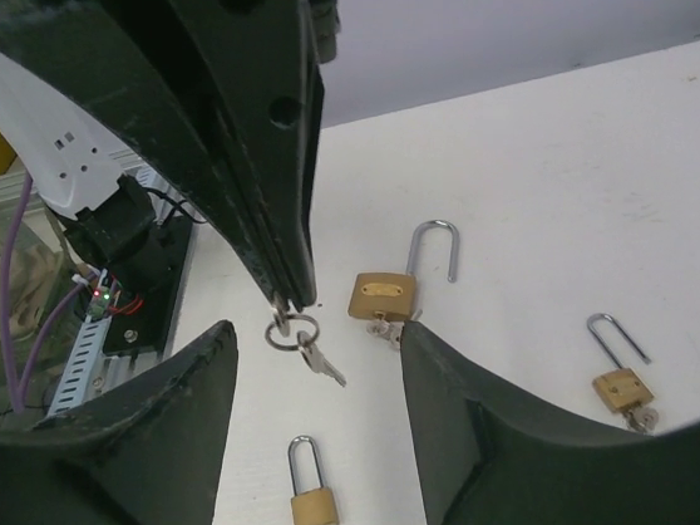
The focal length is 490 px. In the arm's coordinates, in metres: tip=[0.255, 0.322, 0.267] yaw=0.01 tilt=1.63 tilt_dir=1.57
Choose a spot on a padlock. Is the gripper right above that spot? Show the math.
Padlock: pixel (315, 515)
Spot straight below the gripper: (319, 331)
Error right in the picture ≈ -0.066 m
Error up in the picture ≈ 0.019 m, ignoring height (the point only appears below the landing spot because of the viewpoint)
Picture right, in the arm's axes = (cos(yaw), sin(yaw)) = (cos(0.01), sin(0.01)) = (1.000, 0.010)
Picture up, in the arm's axes = (-sin(yaw), cos(yaw)) = (-0.010, 1.000)
Move = error right × picture right + error up × picture up = -0.066 × (1.000, 0.010) + 0.019 × (-0.010, 1.000) = (-0.066, 0.018) m
Goal = tip + move = (0.255, 0.322) + (-0.066, 0.018) = (0.189, 0.340) m
Length of the move = √((-0.066)² + 0.018²) = 0.068 m
Lined up (within 0.02 m)? 0.068 ≥ 0.02, so no
